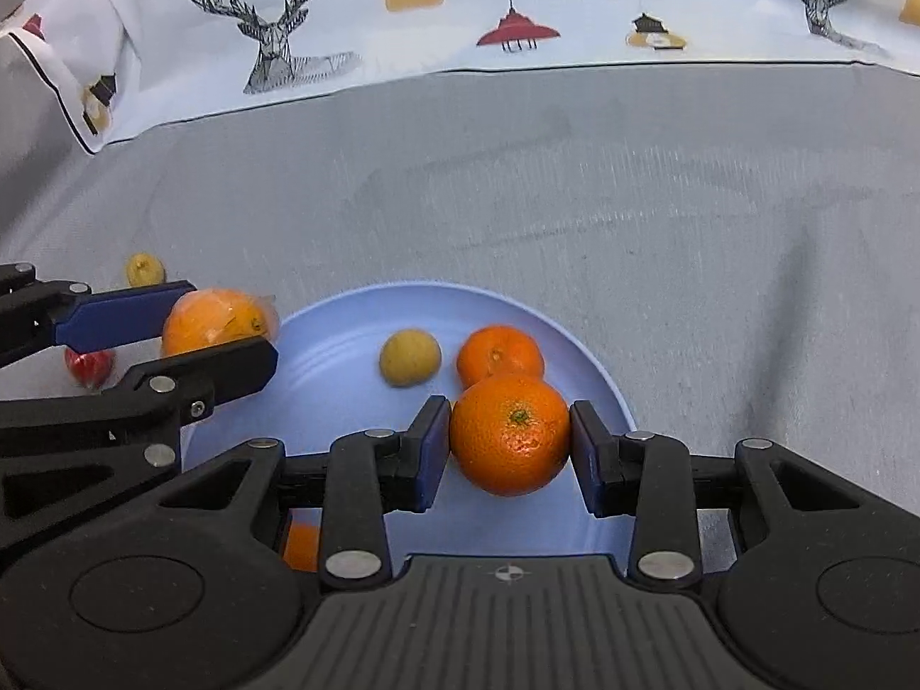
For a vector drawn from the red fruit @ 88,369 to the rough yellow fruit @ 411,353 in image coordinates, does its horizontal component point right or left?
right
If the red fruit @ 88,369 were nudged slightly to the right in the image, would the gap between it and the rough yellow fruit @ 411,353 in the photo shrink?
yes
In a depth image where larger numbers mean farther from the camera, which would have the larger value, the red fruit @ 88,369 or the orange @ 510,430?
the red fruit
